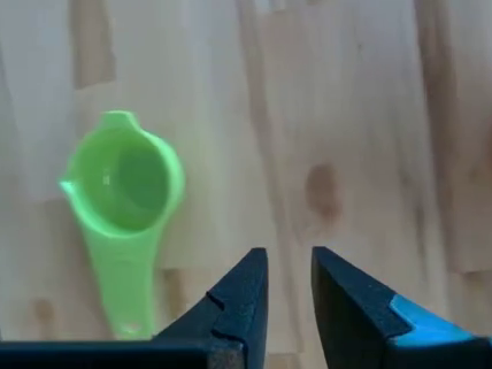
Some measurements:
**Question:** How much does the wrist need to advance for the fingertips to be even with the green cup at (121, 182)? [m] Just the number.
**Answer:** 0.130

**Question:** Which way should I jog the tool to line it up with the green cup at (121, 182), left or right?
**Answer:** left

